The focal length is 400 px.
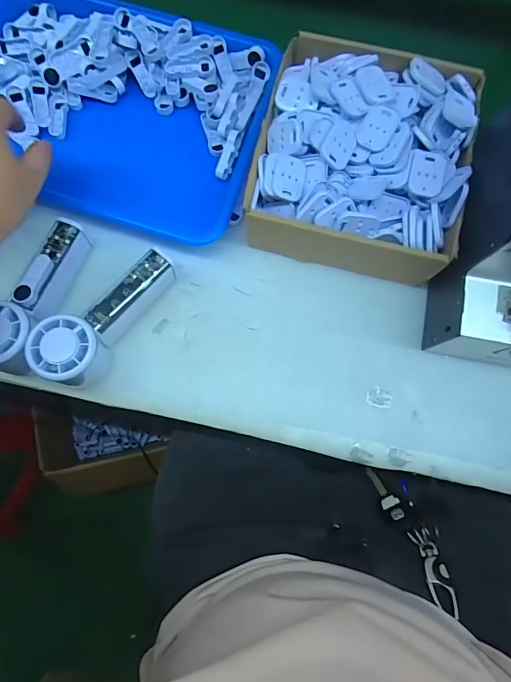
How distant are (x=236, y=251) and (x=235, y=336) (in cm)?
9.2

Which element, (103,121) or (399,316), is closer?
(399,316)

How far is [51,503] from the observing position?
886 mm

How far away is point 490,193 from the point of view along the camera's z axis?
31.0cm

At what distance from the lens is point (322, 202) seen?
0.353 meters

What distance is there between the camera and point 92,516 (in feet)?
2.912

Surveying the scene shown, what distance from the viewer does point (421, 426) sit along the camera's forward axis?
387 mm

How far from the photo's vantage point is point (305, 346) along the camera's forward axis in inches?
15.33

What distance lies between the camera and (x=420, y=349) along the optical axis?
39.7 cm

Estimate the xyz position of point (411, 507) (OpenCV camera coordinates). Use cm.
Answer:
(18.0, 19.3, 45.9)

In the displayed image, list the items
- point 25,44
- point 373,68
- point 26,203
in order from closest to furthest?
1. point 26,203
2. point 373,68
3. point 25,44

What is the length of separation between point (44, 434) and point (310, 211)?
2.865 ft

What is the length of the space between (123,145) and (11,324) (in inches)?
9.28

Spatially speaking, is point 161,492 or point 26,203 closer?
point 26,203

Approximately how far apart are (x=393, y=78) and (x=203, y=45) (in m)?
0.205

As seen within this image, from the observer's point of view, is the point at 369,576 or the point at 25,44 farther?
the point at 25,44

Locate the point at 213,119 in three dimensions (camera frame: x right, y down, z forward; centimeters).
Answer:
(-4.5, -23.7, 42.4)

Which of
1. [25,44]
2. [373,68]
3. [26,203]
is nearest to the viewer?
[26,203]

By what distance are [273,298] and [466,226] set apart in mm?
182

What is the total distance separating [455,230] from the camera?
1.150ft

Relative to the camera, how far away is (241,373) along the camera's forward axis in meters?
0.393

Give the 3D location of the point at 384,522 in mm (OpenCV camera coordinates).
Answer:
(143, 202, 441)

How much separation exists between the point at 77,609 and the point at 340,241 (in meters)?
0.892
